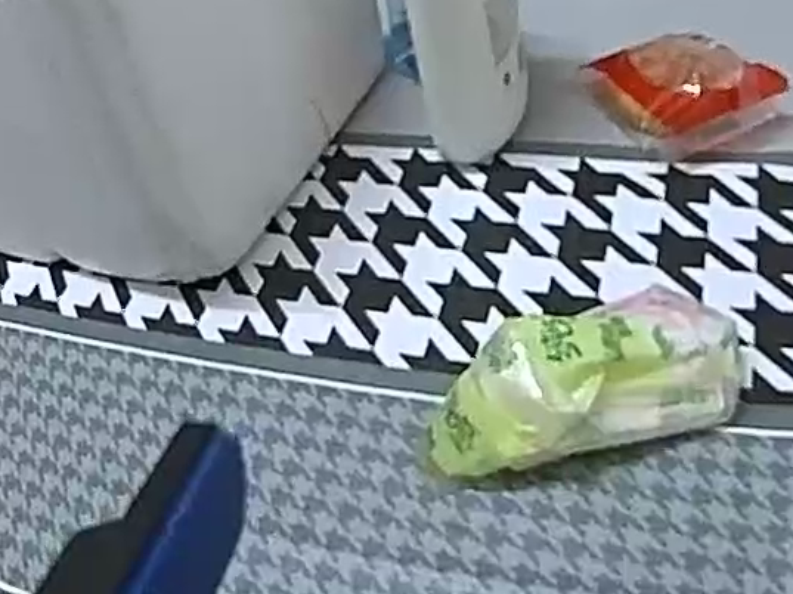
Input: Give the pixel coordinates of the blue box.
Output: I can't answer that: there isn't a blue box in the photo.
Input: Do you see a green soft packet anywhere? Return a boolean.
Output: true
